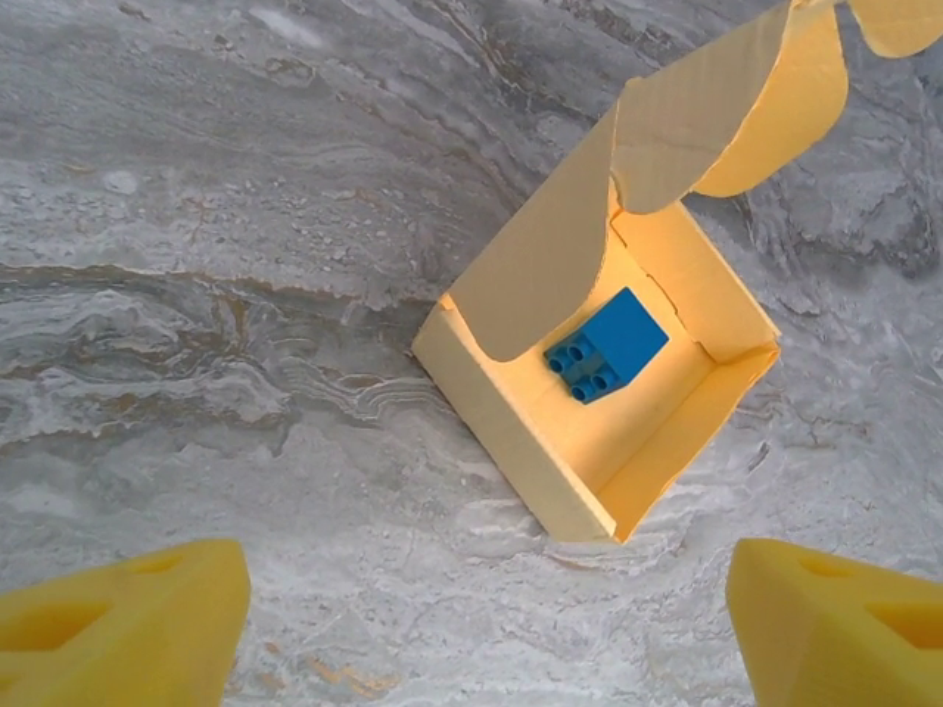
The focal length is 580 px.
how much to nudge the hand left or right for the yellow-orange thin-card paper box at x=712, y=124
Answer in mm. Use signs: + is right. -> 38
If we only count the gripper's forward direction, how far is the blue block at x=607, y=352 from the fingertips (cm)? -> 15.2
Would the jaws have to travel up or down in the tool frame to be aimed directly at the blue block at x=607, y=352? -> down
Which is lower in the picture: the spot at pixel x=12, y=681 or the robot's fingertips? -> The spot at pixel x=12, y=681
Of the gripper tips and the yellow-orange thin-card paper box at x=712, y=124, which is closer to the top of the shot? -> The yellow-orange thin-card paper box at x=712, y=124
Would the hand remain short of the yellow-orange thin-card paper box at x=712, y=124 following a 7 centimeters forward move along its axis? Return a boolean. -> False
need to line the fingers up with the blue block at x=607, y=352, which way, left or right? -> right
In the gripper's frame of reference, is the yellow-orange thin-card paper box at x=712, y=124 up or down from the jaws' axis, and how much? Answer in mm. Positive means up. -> 65
